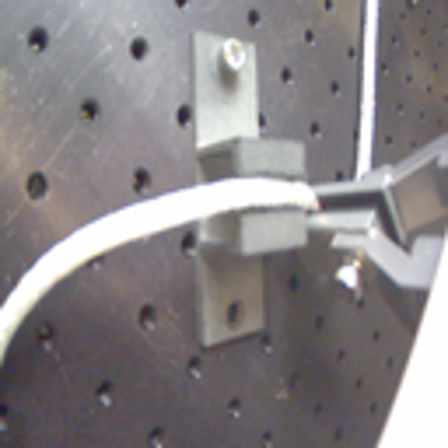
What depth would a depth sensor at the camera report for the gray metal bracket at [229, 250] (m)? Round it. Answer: 0.11 m
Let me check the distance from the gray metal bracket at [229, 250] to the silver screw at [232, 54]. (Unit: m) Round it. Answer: 0.06 m
